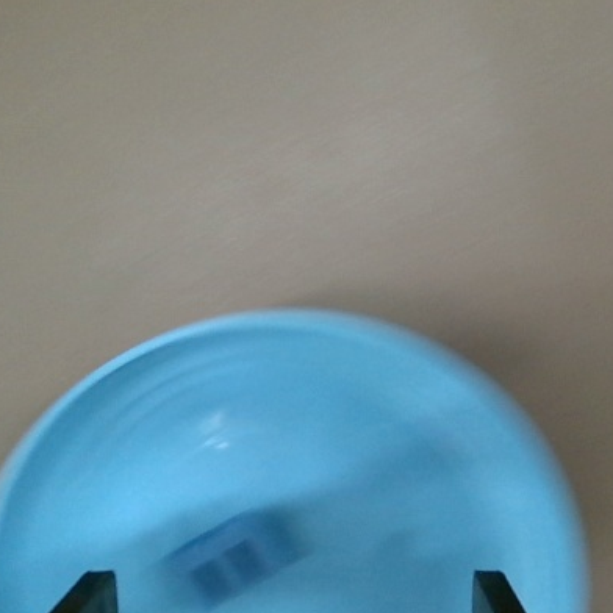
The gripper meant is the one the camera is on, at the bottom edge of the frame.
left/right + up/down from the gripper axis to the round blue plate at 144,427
54 mm left, then 34 mm up
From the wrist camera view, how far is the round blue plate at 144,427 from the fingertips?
77 mm
